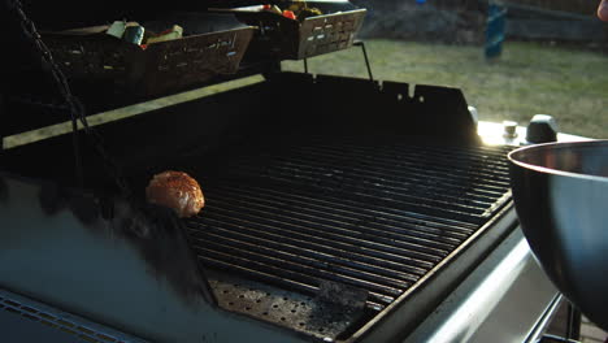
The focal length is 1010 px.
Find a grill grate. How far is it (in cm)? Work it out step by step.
Position in the image: (347, 212)
Edge pixels: (189, 228), (508, 194)
Span in the image = sqrt((508 - 189)^2 + (228 - 194)^2) = 321 px
True span: about 53.0 cm
Distance from the camera = focal length * true span / span in the image = 1010 * 53.0 / 321 = 166.8 cm
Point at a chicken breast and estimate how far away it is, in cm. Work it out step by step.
Position in the image: (176, 192)
Edge pixels: (150, 182), (204, 204)
Span in the image = sqrt((204 - 150)^2 + (204 - 182)^2) = 58 px
True span: about 9.6 cm
Distance from the camera = focal length * true span / span in the image = 1010 * 9.6 / 58 = 167.2 cm
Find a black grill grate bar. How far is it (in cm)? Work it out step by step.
Position in the image: (378, 196)
Edge pixels: (240, 168), (482, 215)
Span in the image = sqrt((482 - 240)^2 + (215 - 168)^2) = 247 px
True span: about 41.3 cm
Distance from the camera = focal length * true span / span in the image = 1010 * 41.3 / 247 = 168.9 cm
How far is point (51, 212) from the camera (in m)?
1.34
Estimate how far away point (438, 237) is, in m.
1.55
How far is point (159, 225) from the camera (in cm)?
125.5
